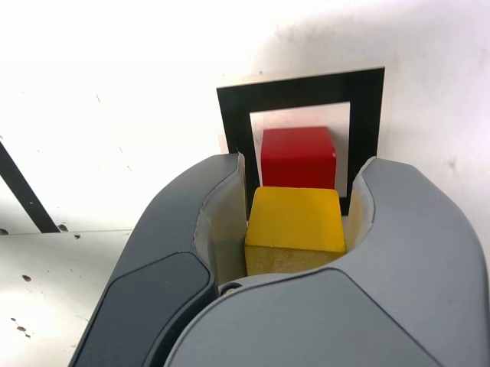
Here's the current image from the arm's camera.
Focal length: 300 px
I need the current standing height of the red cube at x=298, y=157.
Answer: It's 3.8cm tall.
